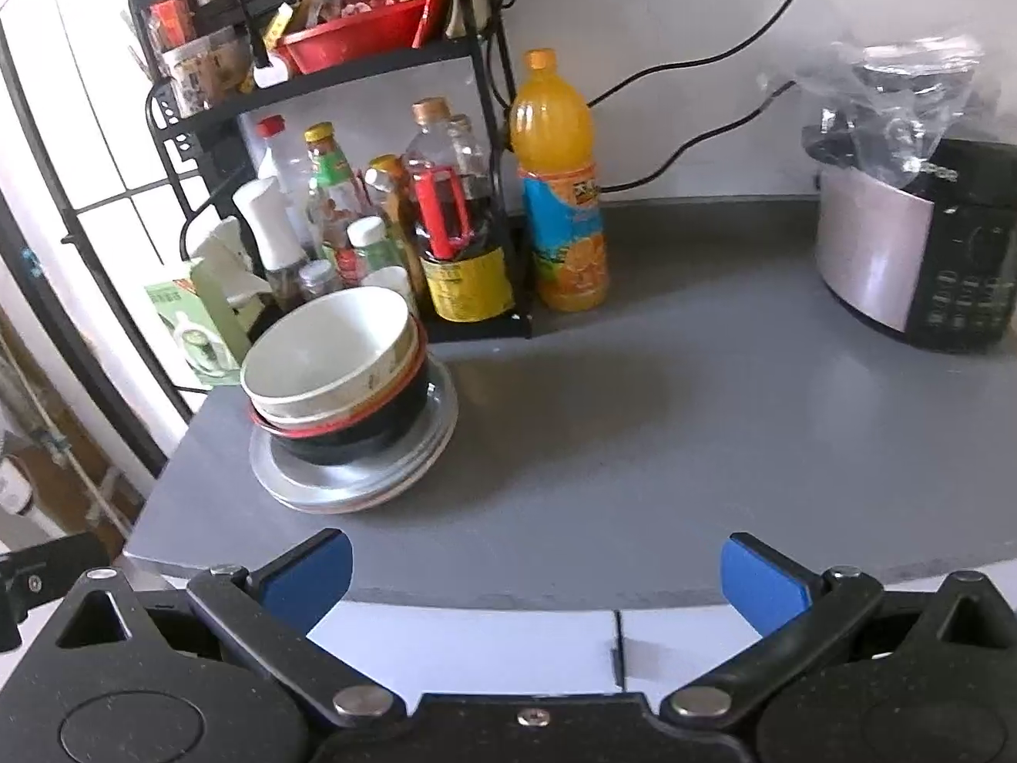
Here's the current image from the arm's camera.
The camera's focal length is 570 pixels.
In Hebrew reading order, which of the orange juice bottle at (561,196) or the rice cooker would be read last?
The orange juice bottle
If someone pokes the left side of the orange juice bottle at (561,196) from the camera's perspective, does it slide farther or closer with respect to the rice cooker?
Closer
